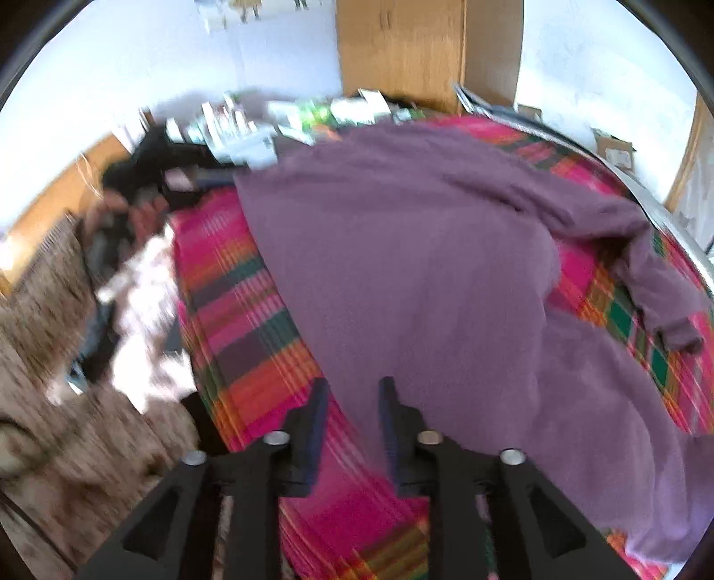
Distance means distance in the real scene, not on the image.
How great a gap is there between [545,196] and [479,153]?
15.4 centimetres

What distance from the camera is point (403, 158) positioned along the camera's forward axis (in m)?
0.307

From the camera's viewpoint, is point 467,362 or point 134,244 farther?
point 134,244

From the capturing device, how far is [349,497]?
0.123 m

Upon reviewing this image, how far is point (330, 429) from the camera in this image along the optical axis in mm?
146

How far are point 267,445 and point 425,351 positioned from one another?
0.112m

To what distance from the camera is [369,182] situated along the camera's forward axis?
26.8 centimetres

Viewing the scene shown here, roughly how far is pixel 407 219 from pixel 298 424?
0.195m

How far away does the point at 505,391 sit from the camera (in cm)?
13.4

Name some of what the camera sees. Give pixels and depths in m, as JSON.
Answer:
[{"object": "blanket", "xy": [250, 339], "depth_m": 0.184}]

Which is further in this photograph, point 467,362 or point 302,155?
point 302,155

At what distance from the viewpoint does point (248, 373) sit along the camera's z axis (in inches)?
6.66

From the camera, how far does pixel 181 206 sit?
290mm

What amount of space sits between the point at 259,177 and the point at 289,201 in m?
0.084

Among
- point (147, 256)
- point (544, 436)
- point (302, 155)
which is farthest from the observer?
point (147, 256)

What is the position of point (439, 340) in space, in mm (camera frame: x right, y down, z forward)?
(52, 17, 162)

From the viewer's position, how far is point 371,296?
7.45 inches

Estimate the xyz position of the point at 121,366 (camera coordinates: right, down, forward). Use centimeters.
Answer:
(-54.9, 12.8, 46.5)
